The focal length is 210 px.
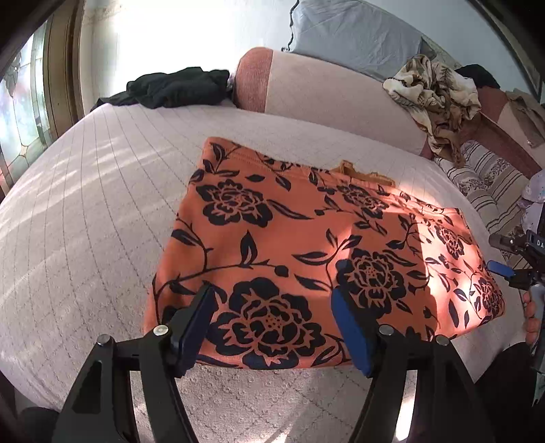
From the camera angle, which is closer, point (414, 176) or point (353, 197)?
point (353, 197)

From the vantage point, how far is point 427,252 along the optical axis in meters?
0.213

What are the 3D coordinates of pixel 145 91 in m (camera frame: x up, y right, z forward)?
(0.421, -0.371, 0.426)

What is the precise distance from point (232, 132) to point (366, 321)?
1.327 feet

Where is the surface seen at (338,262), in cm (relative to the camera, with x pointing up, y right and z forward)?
(-2.5, 5.9, 17.7)

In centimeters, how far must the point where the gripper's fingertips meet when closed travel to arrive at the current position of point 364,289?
8.5

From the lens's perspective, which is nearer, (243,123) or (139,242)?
(139,242)

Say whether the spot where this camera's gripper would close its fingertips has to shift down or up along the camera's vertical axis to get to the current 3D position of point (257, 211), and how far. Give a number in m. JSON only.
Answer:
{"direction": "up", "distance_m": 0.057}

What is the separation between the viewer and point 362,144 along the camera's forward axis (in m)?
0.501

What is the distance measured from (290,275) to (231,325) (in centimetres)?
6.0

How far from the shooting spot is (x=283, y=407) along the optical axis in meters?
0.110

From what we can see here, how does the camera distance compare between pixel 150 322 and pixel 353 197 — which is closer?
pixel 150 322

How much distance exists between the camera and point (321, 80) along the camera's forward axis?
503 millimetres

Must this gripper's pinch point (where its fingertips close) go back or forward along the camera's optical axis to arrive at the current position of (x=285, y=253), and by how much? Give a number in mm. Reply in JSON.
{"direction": "forward", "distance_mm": 44}

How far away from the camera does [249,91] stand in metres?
0.517

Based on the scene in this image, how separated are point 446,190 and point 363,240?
0.514 m

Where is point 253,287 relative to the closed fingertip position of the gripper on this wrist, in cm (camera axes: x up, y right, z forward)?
(-0.4, -1.3, 1.7)

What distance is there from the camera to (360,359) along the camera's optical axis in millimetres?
67

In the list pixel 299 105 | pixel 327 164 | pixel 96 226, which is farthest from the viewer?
pixel 299 105

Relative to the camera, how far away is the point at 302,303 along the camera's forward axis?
0.145 meters

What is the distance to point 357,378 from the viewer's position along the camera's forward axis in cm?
13.0

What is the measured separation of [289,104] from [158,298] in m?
0.608

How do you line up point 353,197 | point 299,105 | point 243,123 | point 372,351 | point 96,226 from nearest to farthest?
point 372,351, point 96,226, point 353,197, point 243,123, point 299,105

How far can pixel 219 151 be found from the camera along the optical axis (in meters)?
0.227

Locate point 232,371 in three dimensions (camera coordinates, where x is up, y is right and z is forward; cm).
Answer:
(-9.7, -2.8, 12.3)

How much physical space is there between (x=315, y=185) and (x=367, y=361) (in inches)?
9.13

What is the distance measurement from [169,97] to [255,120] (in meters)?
0.240
